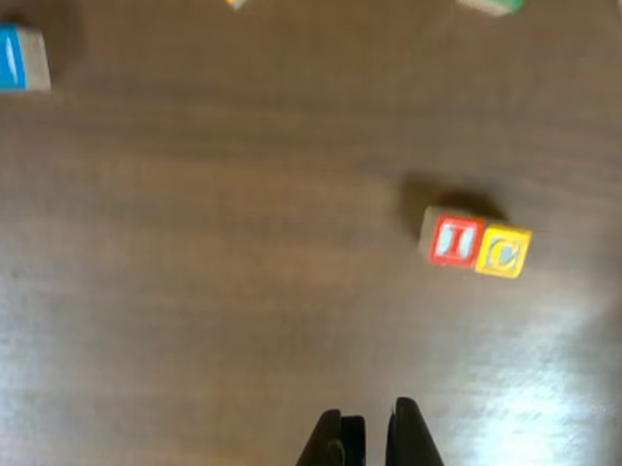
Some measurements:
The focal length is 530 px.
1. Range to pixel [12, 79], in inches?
11.7 in
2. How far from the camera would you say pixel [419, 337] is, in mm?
378 mm
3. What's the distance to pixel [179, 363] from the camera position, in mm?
378 mm
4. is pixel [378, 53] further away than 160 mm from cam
Yes
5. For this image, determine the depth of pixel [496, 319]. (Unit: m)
0.376 m
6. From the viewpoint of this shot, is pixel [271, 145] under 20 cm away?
No
